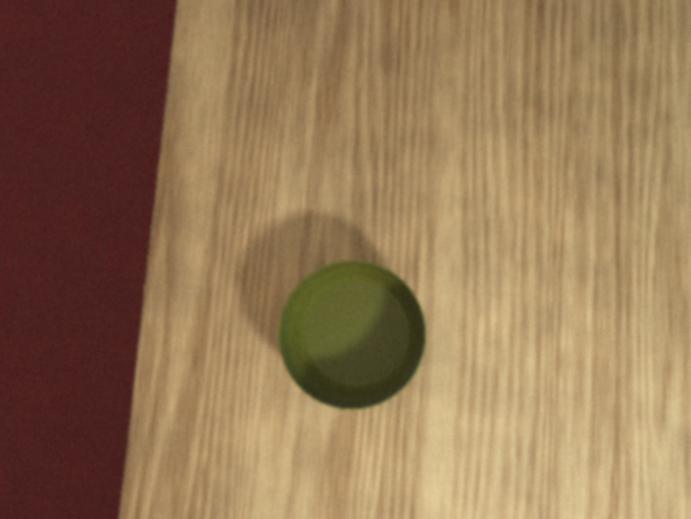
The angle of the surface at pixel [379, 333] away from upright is 90°.
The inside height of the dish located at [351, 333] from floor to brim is 0.052 m.
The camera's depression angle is 81°.
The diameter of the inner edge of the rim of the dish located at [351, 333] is 0.122 m.
